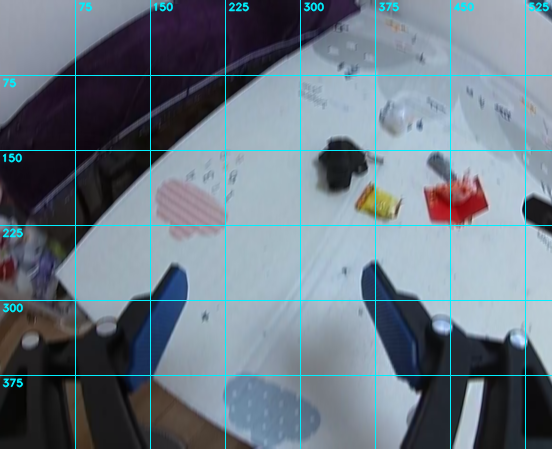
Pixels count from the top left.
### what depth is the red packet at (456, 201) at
The depth is 55.4 cm.

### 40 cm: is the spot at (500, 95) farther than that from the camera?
Yes.

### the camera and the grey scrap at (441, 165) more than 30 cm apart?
Yes.

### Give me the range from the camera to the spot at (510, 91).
About 94.8 cm from the camera.

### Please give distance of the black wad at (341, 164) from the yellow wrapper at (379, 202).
I get 10.6 cm.

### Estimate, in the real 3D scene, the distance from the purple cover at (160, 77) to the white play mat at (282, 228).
~41.9 cm

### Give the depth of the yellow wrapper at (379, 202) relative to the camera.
Somewhere near 53.3 cm.

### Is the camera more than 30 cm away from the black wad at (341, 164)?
Yes.

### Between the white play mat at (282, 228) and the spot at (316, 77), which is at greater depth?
the spot at (316, 77)

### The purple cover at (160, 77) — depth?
About 53.5 cm from the camera.

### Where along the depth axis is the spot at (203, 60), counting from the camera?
60.1 cm or so.

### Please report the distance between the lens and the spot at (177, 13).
Depth: 59.2 cm.

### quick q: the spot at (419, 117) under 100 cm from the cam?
Yes.

